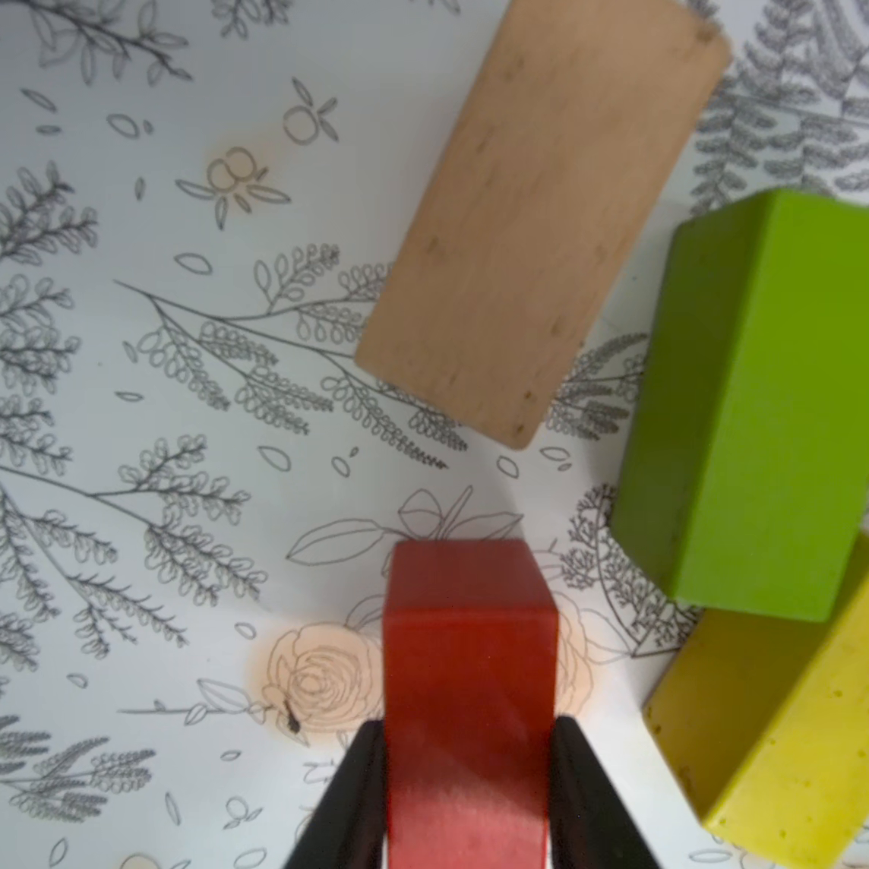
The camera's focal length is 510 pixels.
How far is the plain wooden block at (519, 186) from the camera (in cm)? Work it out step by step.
Actual span ≈ 2.9 cm
Opposite edges: (445, 148), (634, 245)
Span in pixels = sqrt((634 - 445)^2 + (245 - 148)^2) = 212 px
Depth = focal length * actual span / span in pixels = 510 * 2.9 / 212 = 7.0 cm
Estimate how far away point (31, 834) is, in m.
0.119
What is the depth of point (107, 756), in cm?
11.6
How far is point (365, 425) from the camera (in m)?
0.105
